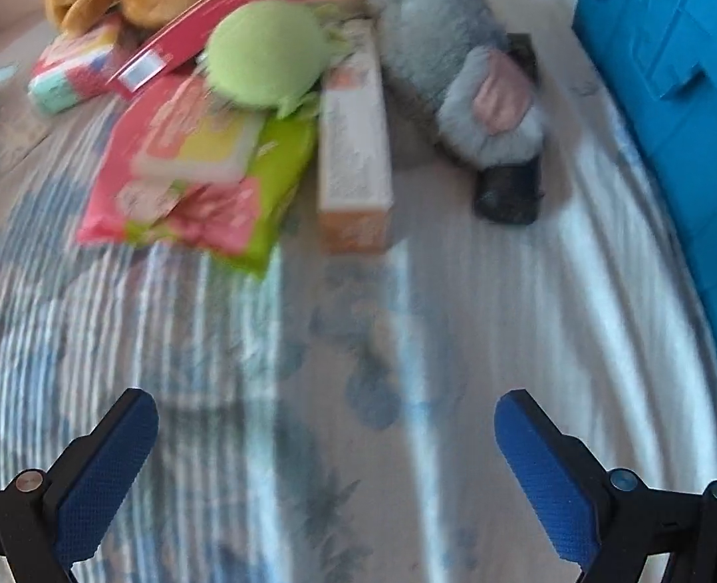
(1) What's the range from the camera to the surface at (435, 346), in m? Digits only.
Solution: 0.183
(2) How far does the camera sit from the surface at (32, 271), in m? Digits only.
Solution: 0.194
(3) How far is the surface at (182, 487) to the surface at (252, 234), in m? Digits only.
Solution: 0.119
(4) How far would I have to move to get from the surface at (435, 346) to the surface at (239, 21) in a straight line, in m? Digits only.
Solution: 0.186
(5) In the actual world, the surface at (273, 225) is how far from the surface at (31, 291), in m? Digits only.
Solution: 0.162
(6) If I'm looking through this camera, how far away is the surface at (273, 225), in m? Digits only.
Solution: 0.178
